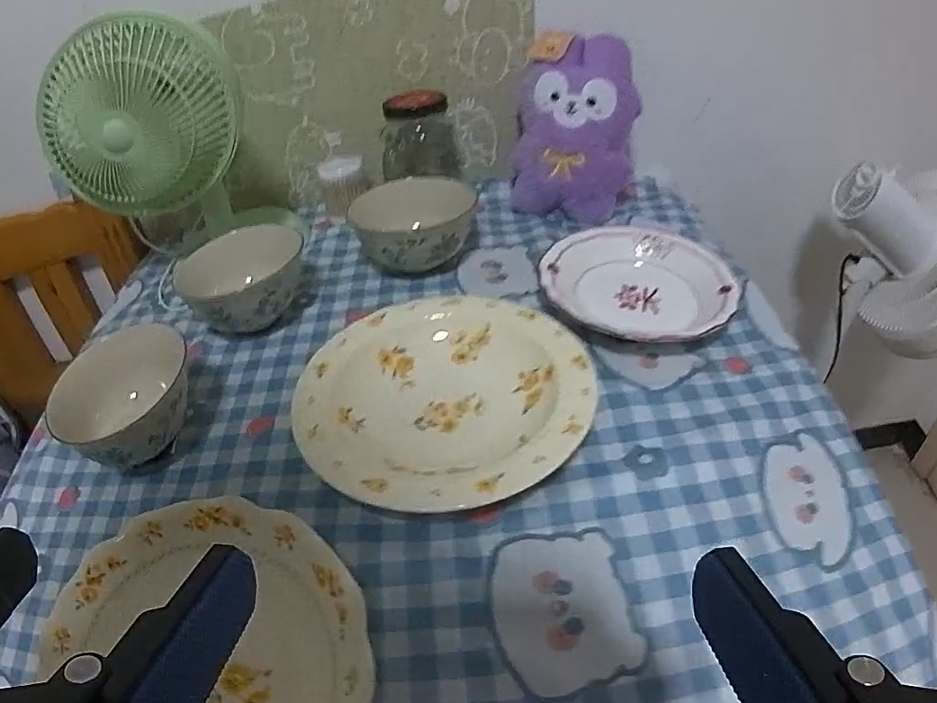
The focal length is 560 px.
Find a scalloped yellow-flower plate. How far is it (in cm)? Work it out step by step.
Position in the image: (454, 401)
Endpoints: (292, 423), (597, 385)
Span in pixels = √((597 - 292)² + (423 - 385)²) = 307 px
Physical span ≈ 20.4 cm
Distance from the camera = focal length × physical span / span in pixels = 560 × 20.4 / 307 = 37.2 cm
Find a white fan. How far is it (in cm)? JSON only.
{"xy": [934, 280], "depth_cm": 52.3}
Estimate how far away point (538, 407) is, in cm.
37.4
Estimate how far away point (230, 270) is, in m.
0.50
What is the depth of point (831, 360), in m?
0.70
